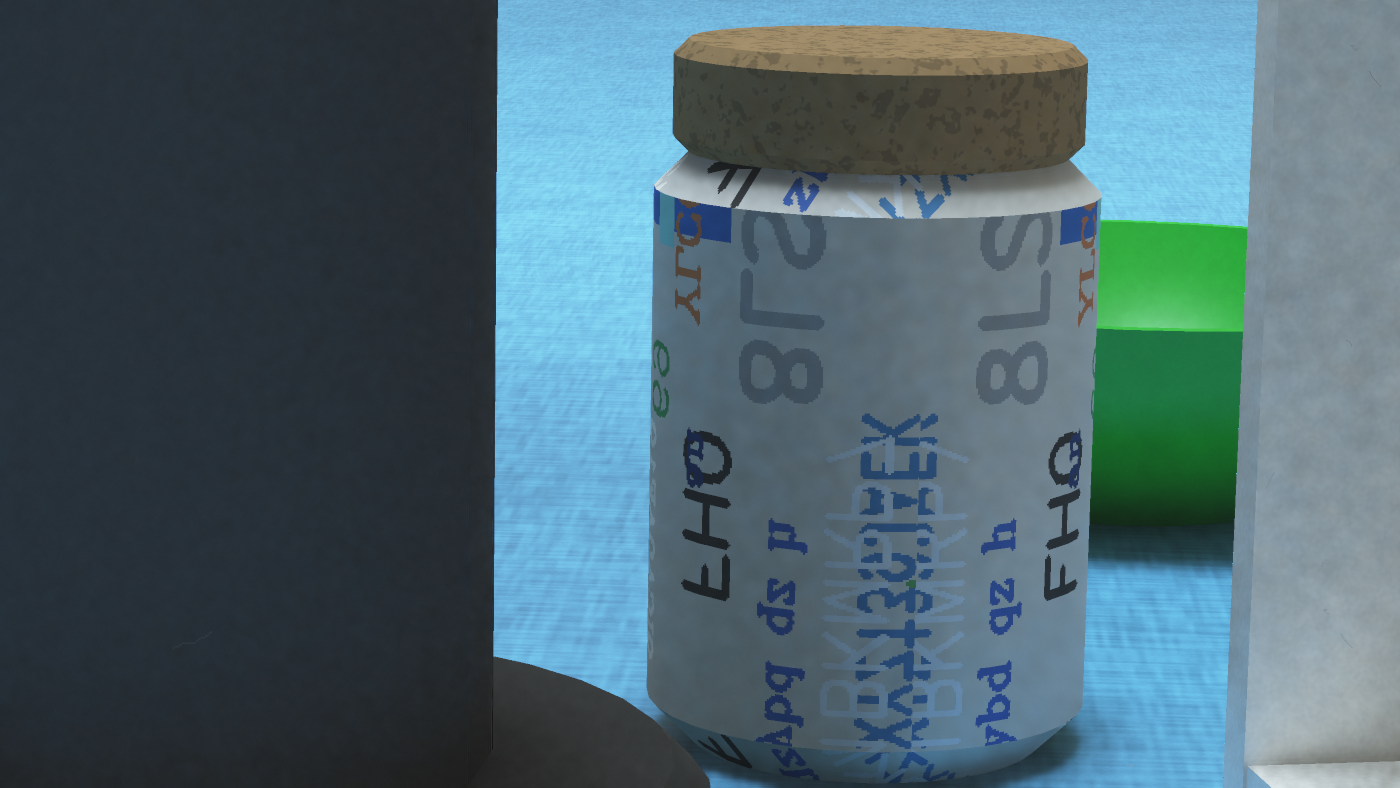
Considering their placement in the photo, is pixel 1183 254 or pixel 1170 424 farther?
pixel 1183 254

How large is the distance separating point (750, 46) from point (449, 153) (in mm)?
140

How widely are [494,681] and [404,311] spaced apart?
0.069 metres

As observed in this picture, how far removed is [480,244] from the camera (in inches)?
13.75

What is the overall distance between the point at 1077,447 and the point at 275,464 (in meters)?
0.177

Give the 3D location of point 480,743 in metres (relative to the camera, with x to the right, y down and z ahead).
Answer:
(-0.022, 0.035, 0.360)

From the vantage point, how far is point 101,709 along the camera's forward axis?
330 mm

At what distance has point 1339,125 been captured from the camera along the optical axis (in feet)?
1.471

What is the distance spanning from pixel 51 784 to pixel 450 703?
40 millimetres

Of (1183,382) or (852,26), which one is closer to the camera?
(852,26)

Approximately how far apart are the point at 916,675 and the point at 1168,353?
0.142 meters

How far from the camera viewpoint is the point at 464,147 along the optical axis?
341 millimetres

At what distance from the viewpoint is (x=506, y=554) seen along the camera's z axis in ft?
1.997

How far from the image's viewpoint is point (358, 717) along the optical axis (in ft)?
1.110

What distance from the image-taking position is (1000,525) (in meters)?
0.472

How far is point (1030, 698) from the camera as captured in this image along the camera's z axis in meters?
0.480

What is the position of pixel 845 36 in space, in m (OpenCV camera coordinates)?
(0.020, -0.049, 0.492)

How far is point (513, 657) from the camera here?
0.541m

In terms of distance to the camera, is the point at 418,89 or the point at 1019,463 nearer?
the point at 418,89

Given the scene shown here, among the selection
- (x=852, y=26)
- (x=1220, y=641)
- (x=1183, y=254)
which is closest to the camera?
(x=852, y=26)

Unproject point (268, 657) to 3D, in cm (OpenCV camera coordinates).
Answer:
(-4.0, 2.4, 33.3)

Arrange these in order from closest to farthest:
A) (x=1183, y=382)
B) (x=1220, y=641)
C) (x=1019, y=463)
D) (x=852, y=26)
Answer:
(x=1019, y=463), (x=852, y=26), (x=1220, y=641), (x=1183, y=382)

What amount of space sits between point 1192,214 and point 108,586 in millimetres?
760
